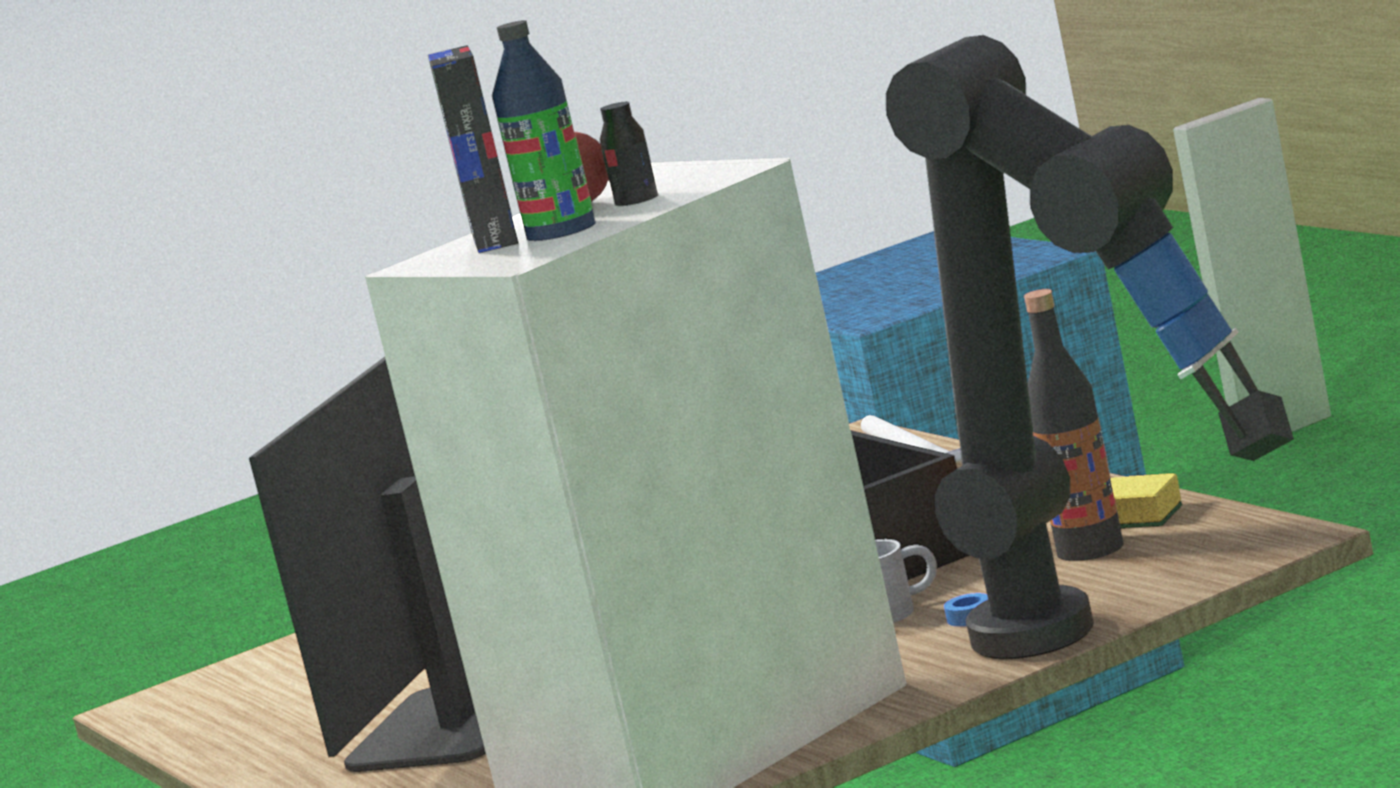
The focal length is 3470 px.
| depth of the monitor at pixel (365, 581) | 3.65 m |
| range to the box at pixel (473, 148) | 3.33 m |
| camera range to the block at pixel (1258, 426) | 3.37 m |
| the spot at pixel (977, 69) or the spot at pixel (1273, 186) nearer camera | the spot at pixel (977, 69) |
